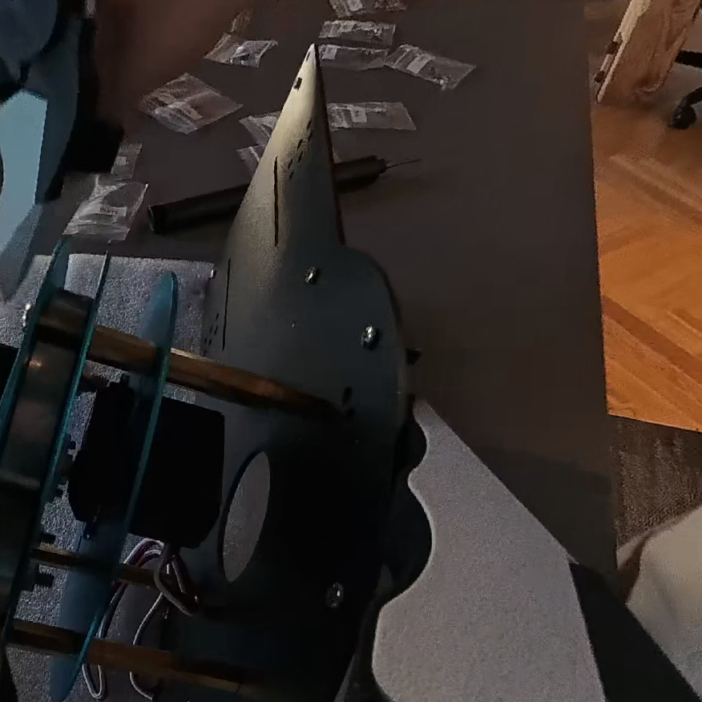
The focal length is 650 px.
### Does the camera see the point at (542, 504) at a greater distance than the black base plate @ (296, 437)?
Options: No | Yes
Yes

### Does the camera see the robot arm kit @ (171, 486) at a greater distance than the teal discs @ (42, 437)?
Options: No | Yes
Yes

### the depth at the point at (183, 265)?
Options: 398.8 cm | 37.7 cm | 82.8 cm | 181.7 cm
37.7 cm

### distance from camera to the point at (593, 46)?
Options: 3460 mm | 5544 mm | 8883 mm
3460 mm

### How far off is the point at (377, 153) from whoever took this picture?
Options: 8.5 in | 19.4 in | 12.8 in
19.4 in

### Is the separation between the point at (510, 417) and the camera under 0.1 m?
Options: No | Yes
No

